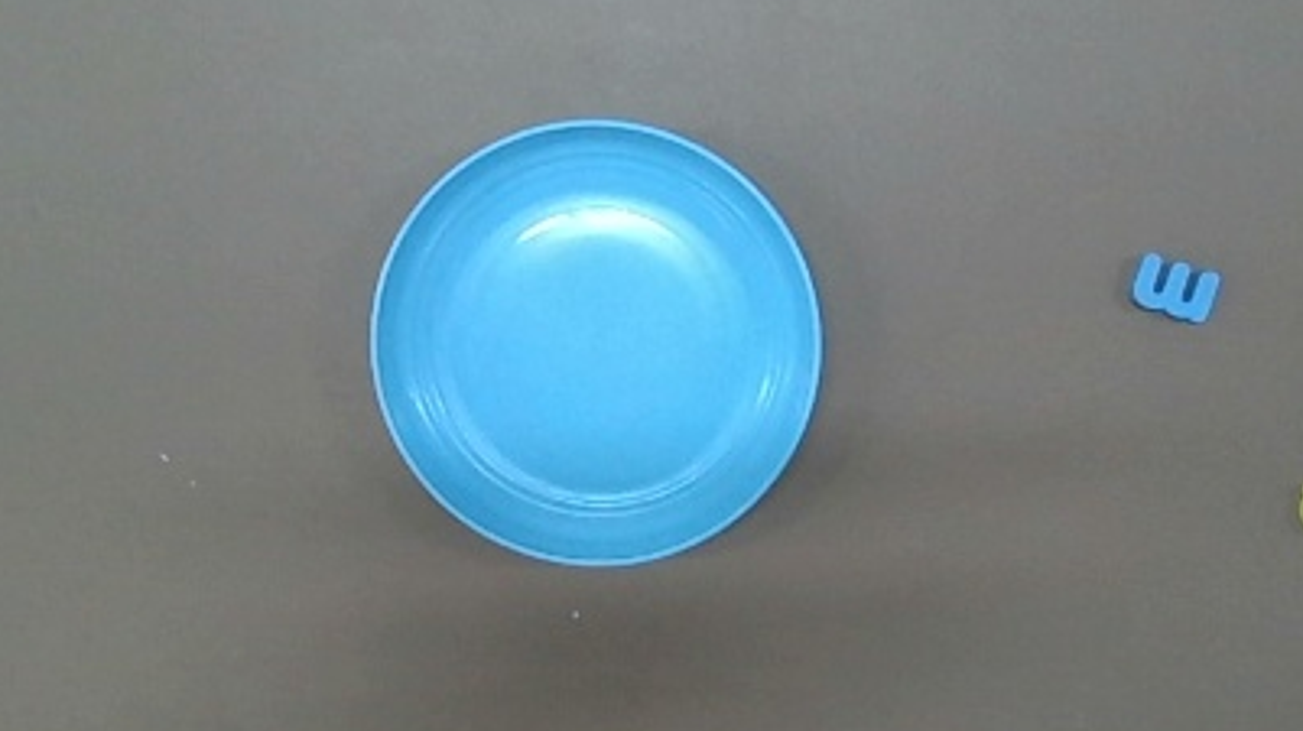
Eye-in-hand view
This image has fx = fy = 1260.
(1) What does the blue plate @ (599, 310) measure across in centimeters?
Solution: 19.8 cm
(2) i need the depth for the blue plate @ (599, 310)
In centimeters, please.
Solution: 56.9 cm
